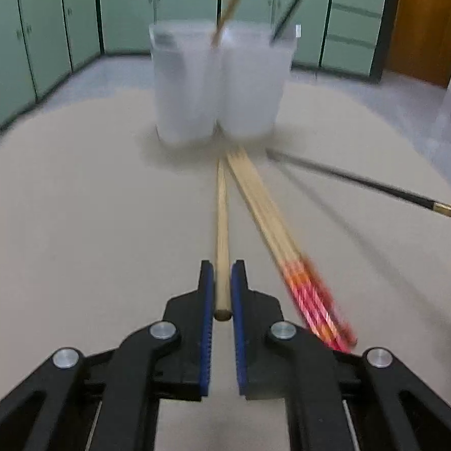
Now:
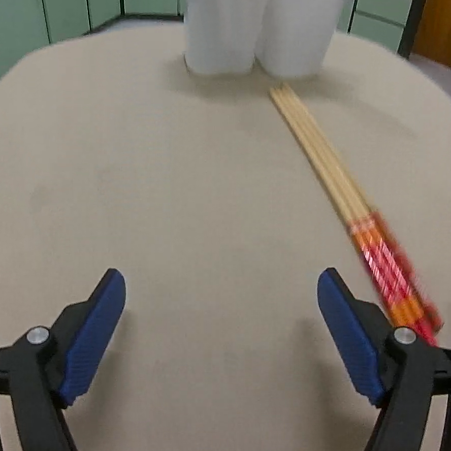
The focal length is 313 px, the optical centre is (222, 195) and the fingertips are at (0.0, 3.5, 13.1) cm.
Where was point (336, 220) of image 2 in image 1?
[273, 268]
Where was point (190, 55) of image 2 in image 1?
[161, 128]
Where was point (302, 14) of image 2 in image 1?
[252, 87]
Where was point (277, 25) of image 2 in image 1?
[232, 97]
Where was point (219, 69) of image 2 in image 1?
[185, 138]
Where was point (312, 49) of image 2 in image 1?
[264, 113]
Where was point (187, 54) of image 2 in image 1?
[158, 125]
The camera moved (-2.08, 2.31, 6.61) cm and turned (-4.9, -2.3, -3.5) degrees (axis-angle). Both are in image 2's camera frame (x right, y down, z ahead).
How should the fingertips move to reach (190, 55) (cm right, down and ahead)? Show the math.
Match in image 1: (161, 128)
Lens distortion: too large to triangulate
Estimated depth: about 27.5 cm
Right of the camera: about -3.0 cm
Down from the camera: about -13.2 cm
Offset = (right, down, depth) - fingertips = (-3.0, -13.2, 27.5) - (0.0, 3.5, 13.1) = (-3.0, -16.7, 14.4) cm
Would the fingertips close on that exact spot? no
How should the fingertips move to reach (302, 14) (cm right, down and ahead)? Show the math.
Match in image 1: (252, 87)
Lens distortion: too large to triangulate
Estimated depth: about 24.4 cm
Right of the camera: about 7.3 cm
Down from the camera: about -16.4 cm
Offset = (right, down, depth) - fingertips = (7.3, -16.4, 24.4) - (0.0, 3.5, 13.1) = (7.3, -19.9, 11.3) cm
Would the fingertips close on that exact spot? no
